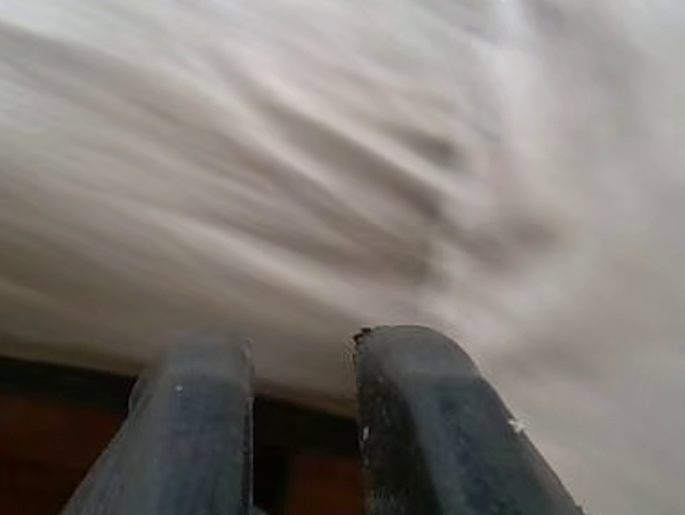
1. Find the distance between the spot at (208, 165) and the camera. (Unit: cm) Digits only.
21.7
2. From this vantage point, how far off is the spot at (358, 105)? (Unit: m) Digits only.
0.218
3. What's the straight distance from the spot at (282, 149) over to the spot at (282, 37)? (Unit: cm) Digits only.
3.2
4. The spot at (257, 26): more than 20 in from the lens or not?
No.
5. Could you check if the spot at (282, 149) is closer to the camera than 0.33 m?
Yes.
